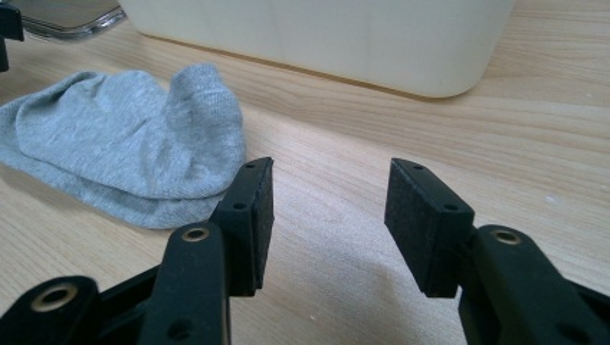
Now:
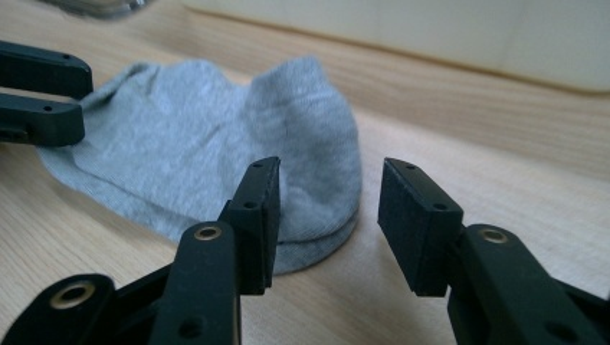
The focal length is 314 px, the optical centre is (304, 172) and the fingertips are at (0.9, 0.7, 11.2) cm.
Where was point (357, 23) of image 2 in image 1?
[267, 46]
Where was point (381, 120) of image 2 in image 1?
[279, 118]
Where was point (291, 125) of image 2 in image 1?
[195, 115]
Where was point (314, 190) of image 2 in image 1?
[211, 165]
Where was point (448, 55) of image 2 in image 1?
[332, 70]
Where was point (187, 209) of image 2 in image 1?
[109, 179]
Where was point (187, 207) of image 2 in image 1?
[109, 178]
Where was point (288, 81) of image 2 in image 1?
[190, 80]
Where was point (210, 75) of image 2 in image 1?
[145, 82]
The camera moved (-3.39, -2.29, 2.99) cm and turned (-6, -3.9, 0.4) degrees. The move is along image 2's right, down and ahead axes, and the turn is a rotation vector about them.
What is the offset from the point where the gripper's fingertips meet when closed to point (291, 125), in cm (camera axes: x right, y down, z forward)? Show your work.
Match in image 1: (195, 115)
Lens distortion: small
Without the rotation = (195, 115) rotated by (6, 3.9, -0.4) degrees = (216, 83)
Disparity in x = 216 - 291 = -75 px
Pixels from centre = 216 - 304 = -88 px
Depth = (focal length · move right - pixels from centre · move ahead) / disparity = (314 · (-3.39) - (-88) · 2.99) / (-75) = (-1064.46 - (-263.12)) / (-75) = -801.34 / (-75) = 10.7 cm
Right of the camera = (x - centre x) · depth / focal length = (291 - 304) · 10.7 / 314 = -0.4 cm
Down from the camera = (y - centre y) · depth / focal length = (125 - 172) · 10.7 / 314 = -1.6 cm
From the fingertips = (right, down, depth) - fingertips = (-0.4, -1.6, 10.7) - (0.9, 0.7, 11.2) = (-1.3, -2.3, -0.5) cm
Between the fingers? no
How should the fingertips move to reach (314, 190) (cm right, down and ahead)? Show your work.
Match in image 1: (211, 165)
Lens distortion: small
Without the rotation = (211, 165) rotated by (6, 3.9, -0.4) degrees = (233, 133)
Disparity in x = 233 - 314 = -81 px
Pixels from centre = 233 - 304 = -71 px
Depth = (focal length · move right - pixels from centre · move ahead) / disparity = (314 · (-3.39) - (-71) · 2.99) / (-81) = (-1064.46 - (-212.29)) / (-81) = -852.17 / (-81) = 10.5 cm
Right of the camera = (x - centre x) · depth / focal length = (314 - 304) · 10.5 / 314 = 0.3 cm
Down from the camera = (y - centre y) · depth / focal length = (190 - 172) · 10.5 / 314 = 0.6 cm
From the fingertips = (right, down, depth) - fingertips = (0.3, 0.6, 10.5) - (0.9, 0.7, 11.2) = (-0.6, -0.1, -0.7) cm
Between the fingers? yes
